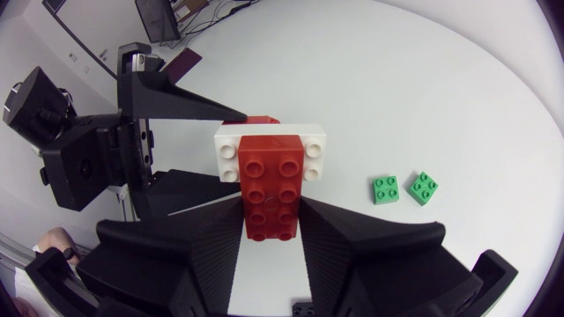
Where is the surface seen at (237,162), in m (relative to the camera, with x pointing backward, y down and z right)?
(-0.116, 0.008, -0.022)

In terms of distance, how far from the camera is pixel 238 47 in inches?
22.07

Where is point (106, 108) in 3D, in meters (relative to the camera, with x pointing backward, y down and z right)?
(-1.938, -0.529, -2.249)

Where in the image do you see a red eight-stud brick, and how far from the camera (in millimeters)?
(274, 180), 103 millimeters

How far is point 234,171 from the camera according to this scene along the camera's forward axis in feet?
0.382

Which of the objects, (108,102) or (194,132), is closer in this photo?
(194,132)

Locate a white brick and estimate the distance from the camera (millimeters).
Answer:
(231, 145), 112 millimeters

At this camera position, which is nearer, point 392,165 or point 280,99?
point 392,165

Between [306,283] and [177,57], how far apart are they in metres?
0.922

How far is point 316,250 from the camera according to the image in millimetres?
71

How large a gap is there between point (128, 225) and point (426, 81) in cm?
42.5

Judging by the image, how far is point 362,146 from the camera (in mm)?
278

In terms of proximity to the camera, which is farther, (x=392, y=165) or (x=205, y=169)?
(x=205, y=169)

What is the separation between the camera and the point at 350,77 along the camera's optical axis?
0.346m

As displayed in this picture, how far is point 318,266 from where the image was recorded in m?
0.068

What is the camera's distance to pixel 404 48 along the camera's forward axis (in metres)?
0.329

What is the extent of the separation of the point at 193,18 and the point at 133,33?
59.28 inches

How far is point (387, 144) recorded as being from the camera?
0.864 feet

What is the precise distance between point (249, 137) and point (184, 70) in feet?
2.224
